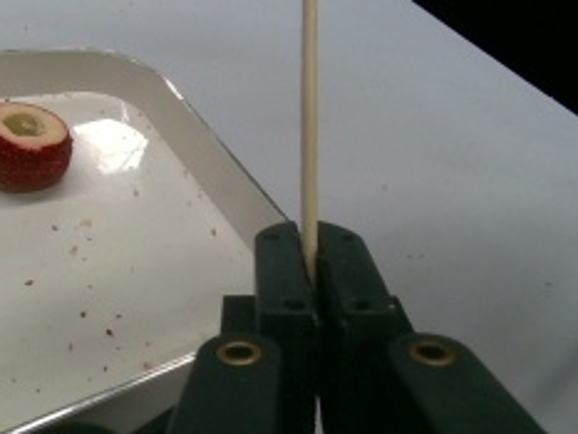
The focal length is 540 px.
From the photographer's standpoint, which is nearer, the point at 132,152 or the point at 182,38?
the point at 132,152

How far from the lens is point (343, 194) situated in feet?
0.81

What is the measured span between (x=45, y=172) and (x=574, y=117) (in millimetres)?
388

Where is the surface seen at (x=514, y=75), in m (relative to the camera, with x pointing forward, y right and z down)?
(0.446, 0.178, -0.112)

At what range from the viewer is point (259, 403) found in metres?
0.06

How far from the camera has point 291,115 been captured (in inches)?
11.07

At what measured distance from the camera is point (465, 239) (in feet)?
0.82

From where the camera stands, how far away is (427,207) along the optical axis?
0.26 m

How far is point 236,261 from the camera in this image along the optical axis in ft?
0.61

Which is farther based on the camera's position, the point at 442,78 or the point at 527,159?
the point at 442,78

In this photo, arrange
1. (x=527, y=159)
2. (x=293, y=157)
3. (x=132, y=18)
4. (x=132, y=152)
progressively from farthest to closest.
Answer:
(x=527, y=159) → (x=132, y=18) → (x=293, y=157) → (x=132, y=152)

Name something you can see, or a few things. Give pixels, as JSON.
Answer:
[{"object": "wooden skewer", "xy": [308, 90]}]

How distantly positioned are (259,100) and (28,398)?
0.19 metres

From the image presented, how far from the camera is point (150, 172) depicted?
0.674 ft

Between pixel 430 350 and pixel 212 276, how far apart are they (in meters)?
0.12

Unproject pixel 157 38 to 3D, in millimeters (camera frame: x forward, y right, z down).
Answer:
(293, -72, -97)

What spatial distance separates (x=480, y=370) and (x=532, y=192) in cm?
26.7

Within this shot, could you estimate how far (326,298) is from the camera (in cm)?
8.5
